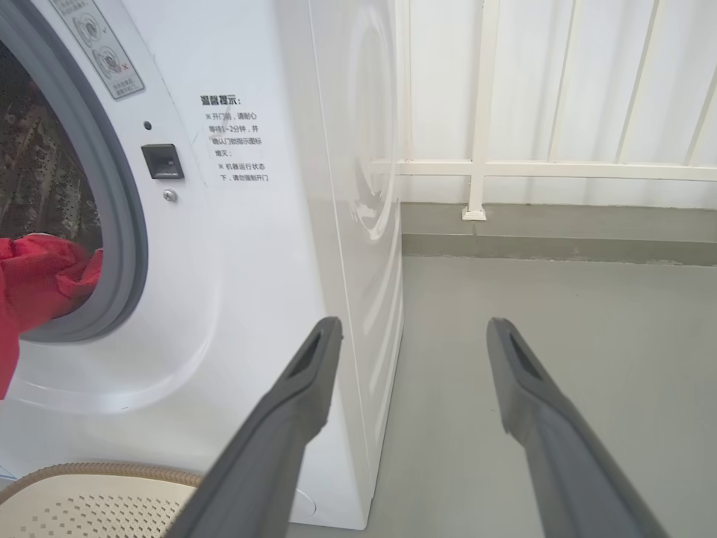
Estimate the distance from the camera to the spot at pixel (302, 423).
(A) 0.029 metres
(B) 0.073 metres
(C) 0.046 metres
B
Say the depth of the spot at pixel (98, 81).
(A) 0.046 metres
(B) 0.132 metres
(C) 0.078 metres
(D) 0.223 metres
D
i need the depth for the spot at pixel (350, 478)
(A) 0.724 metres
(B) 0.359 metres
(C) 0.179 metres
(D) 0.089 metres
B
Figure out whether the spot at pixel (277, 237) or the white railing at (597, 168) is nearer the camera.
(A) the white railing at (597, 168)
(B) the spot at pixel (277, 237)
B
